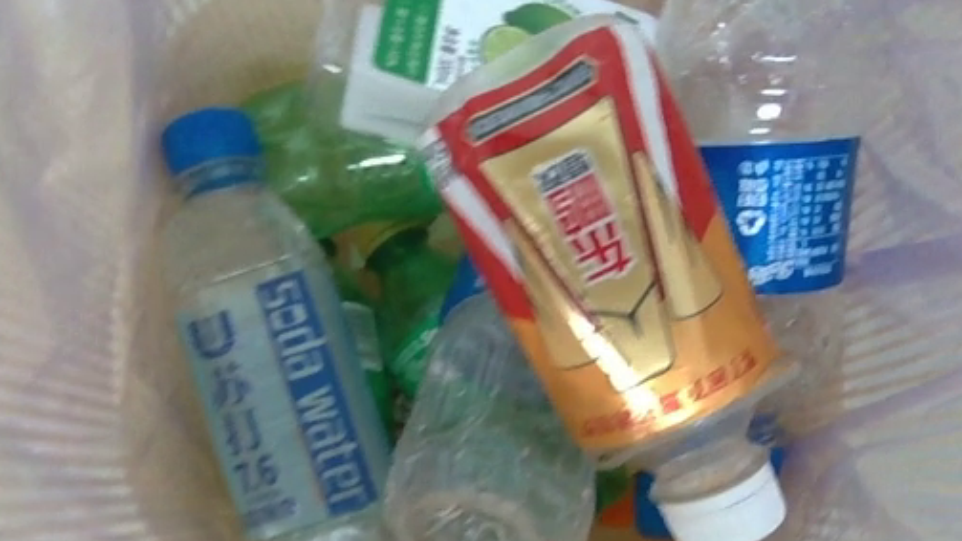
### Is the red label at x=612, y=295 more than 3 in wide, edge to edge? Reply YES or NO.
NO.

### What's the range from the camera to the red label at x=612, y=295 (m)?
0.171 m.

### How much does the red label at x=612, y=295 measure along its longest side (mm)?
87 mm.

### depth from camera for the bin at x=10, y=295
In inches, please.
7.0 in.

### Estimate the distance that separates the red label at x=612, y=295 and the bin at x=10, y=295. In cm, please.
14.2 cm.

